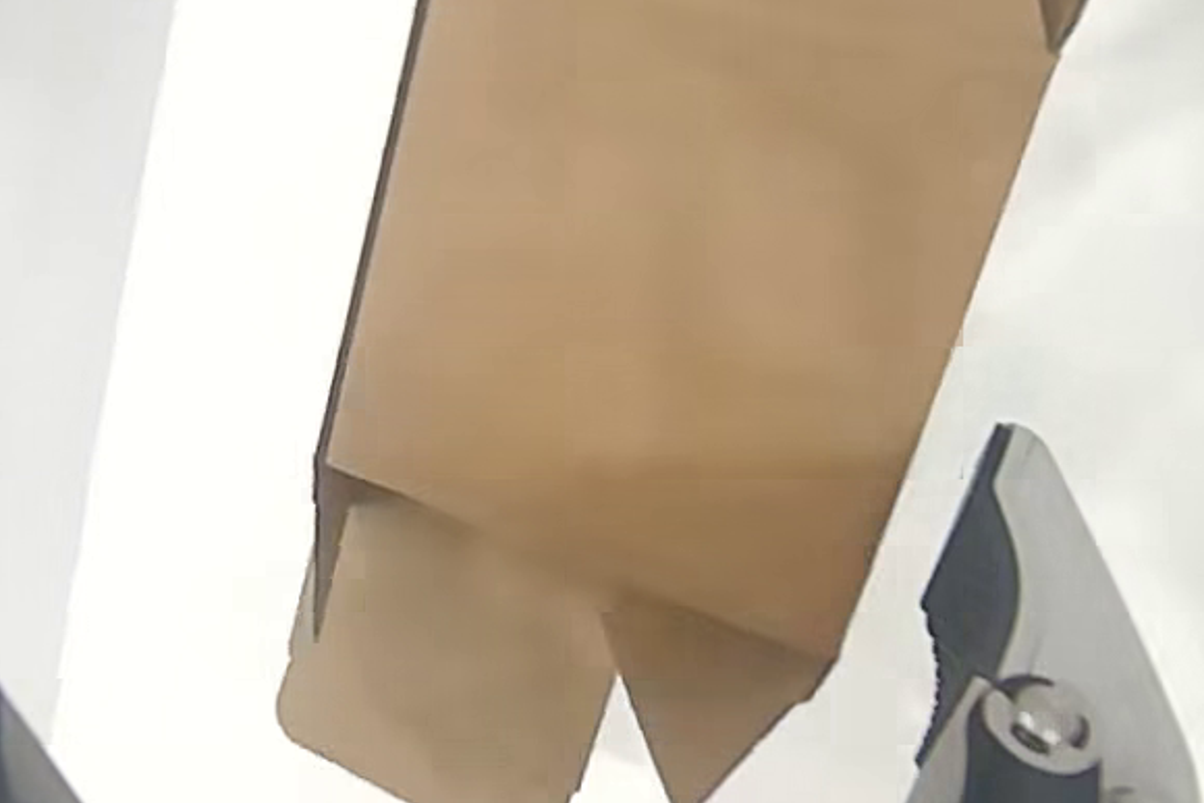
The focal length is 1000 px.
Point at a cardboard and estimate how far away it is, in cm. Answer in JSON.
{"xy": [744, 11], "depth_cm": 12.1}
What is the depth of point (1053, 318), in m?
0.351
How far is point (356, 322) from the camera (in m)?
0.142
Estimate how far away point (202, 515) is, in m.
0.413
